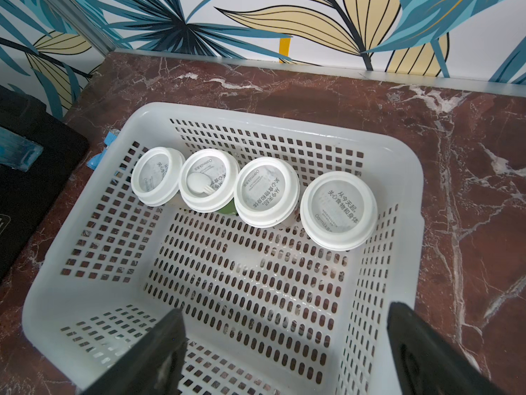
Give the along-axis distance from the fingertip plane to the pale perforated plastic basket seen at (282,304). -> 127 millimeters
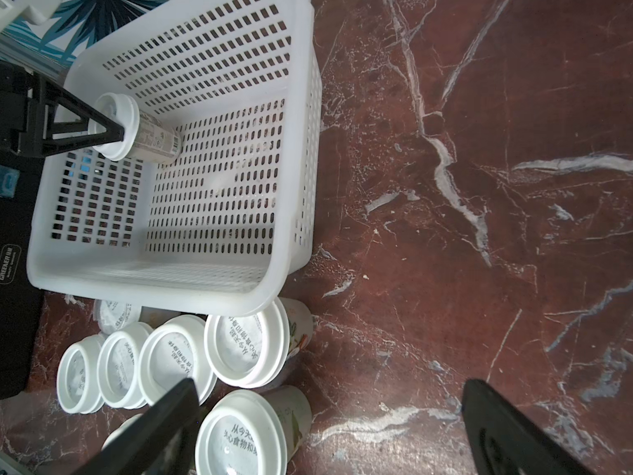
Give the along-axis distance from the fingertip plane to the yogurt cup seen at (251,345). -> 96 millimeters
